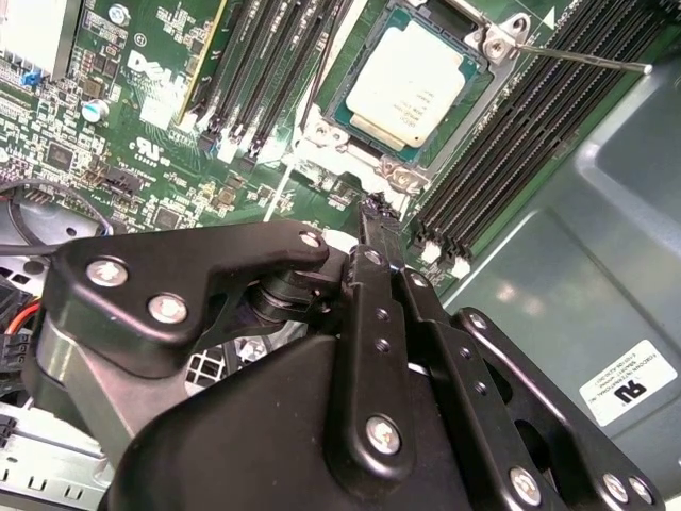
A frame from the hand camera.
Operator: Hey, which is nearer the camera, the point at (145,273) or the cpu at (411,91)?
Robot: The point at (145,273)
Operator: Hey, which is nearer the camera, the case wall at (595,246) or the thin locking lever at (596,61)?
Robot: The thin locking lever
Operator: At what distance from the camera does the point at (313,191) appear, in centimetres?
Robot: 22.1 centimetres
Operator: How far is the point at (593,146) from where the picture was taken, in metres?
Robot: 0.204 metres
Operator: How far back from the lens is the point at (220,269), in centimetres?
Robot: 8.7 centimetres
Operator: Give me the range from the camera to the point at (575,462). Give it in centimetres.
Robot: 8.6 centimetres
